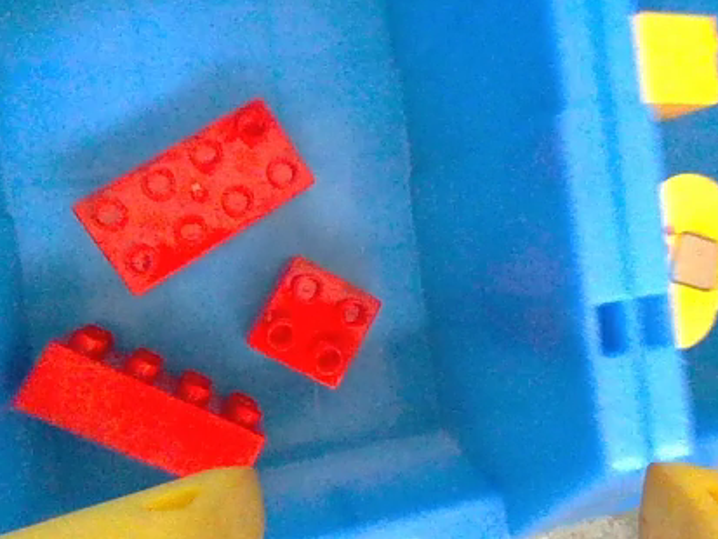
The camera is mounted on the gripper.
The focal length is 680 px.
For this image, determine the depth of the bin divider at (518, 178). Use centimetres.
16.2
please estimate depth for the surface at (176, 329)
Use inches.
9.0
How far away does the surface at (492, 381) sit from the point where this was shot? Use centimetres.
19.2
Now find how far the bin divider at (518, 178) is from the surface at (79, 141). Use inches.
5.5
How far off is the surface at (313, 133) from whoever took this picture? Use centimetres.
23.6
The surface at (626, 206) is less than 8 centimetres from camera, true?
no
